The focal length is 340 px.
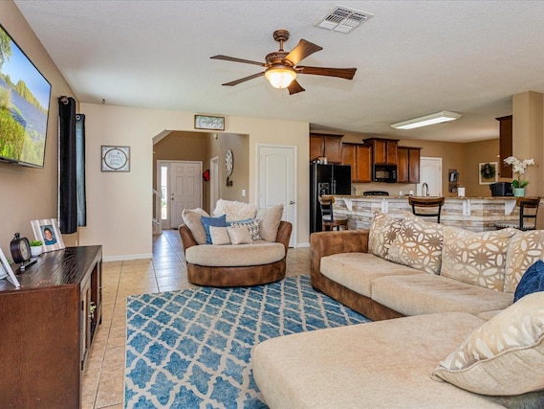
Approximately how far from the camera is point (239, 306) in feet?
10.2

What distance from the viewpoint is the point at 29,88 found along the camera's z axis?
2267 millimetres

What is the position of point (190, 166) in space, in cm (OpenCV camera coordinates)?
(-243, -114, 1001)

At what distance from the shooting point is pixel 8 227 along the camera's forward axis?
2321mm

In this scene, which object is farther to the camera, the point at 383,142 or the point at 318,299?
the point at 383,142

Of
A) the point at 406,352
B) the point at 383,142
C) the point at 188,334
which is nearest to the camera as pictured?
the point at 406,352

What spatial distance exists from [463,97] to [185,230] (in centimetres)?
427

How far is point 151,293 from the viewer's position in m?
3.52

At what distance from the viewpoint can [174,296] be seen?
341 centimetres

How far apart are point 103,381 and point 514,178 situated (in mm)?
5502

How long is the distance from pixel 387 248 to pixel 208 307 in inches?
68.8

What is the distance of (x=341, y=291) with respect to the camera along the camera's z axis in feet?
10.1

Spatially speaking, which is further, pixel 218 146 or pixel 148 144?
pixel 218 146

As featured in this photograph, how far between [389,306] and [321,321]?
0.59m

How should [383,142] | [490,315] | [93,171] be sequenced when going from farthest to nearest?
[383,142]
[93,171]
[490,315]

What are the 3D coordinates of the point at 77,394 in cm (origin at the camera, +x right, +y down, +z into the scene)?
(-91, 89, 156)

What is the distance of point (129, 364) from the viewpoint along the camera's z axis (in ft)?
6.82

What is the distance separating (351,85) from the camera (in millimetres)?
4272

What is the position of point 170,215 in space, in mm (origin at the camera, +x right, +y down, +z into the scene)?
(-2974, 310, 9806)

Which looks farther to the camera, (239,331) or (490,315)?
(239,331)

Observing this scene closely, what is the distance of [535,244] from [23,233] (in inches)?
143

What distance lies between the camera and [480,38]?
118 inches

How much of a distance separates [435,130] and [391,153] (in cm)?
105
